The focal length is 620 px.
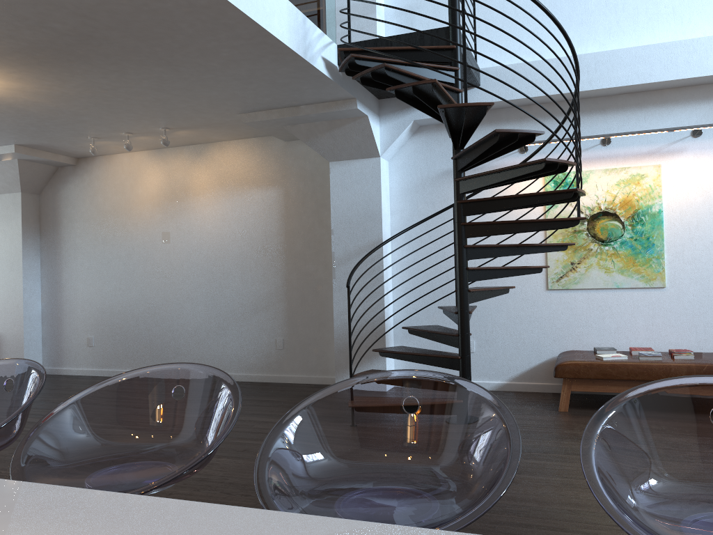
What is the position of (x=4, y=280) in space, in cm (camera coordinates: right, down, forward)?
(-490, 18, 860)

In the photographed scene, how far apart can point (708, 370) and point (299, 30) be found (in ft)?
14.1

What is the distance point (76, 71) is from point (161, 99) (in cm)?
95

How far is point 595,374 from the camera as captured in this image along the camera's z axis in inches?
211

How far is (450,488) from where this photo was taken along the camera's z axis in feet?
4.18

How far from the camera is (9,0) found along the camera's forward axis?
3.78m

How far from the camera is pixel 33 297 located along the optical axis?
863 centimetres

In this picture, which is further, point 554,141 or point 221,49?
point 554,141

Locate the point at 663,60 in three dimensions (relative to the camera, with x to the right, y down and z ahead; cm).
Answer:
(287, -192, 576)

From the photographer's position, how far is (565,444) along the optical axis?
14.6 ft

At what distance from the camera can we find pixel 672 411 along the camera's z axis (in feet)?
4.11

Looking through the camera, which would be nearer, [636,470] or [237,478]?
[636,470]

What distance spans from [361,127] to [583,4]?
256 centimetres

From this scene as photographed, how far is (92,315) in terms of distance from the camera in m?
8.44

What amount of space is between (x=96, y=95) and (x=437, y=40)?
3157 mm

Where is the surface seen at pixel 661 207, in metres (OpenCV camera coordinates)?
(2.97, -0.58, 6.02)

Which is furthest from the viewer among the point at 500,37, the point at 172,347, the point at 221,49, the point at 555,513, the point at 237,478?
the point at 172,347

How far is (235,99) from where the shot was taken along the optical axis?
598 centimetres

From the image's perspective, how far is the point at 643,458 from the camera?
1.22m

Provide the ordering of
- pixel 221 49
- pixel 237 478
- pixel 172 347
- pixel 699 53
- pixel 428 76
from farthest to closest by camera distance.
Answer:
pixel 172 347
pixel 699 53
pixel 428 76
pixel 221 49
pixel 237 478

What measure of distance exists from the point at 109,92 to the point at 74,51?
3.37 ft

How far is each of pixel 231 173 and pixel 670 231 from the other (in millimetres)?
4984

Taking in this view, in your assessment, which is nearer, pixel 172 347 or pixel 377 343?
pixel 377 343
